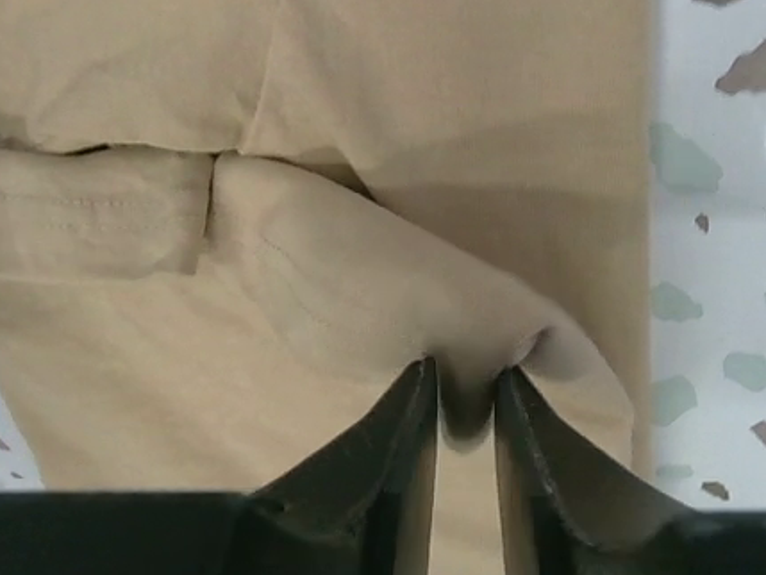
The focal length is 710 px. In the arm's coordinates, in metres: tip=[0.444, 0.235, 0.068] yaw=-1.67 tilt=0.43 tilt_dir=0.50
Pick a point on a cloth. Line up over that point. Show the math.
Cloth: at (263, 127)
Going straight down, the gripper lands at: (463, 374)
Gap right in the image: about -0.062 m
Gap up in the image: about 0.038 m
Image right, in the arm's axes = (cos(yaw), sin(yaw)) = (cos(-1.67), sin(-1.67)) = (-0.099, -0.995)
Image up, in the arm's axes = (-sin(yaw), cos(yaw)) = (0.995, -0.099)
Move = gap right * image right + gap up * image up = -0.062 * (-0.099, -0.995) + 0.038 * (0.995, -0.099) = (0.044, 0.058) m
Goal = tip + move = (0.444, 0.235) + (0.044, 0.058) = (0.488, 0.293) m
Length of the move = sqrt(0.044^2 + 0.058^2) = 0.073 m
Lined up before the move (within 0.02 m)? 0.073 >= 0.02, so no
